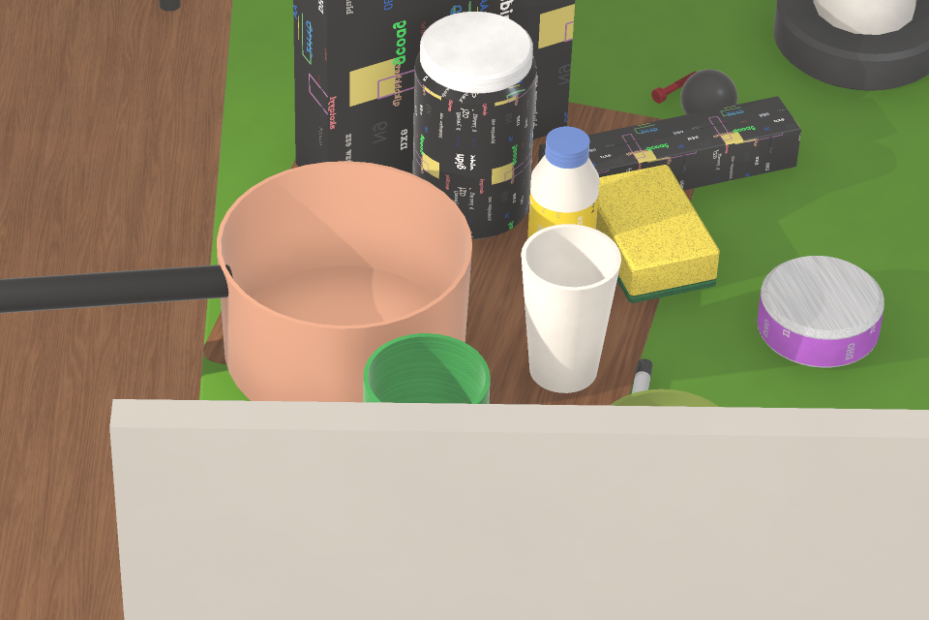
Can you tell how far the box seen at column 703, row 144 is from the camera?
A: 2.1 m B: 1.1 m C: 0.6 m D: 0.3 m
A
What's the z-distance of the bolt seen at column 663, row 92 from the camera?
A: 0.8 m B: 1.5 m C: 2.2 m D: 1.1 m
C
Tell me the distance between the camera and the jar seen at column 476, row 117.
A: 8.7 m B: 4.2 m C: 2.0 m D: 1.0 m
C
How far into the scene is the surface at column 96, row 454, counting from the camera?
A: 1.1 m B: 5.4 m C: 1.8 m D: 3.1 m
D
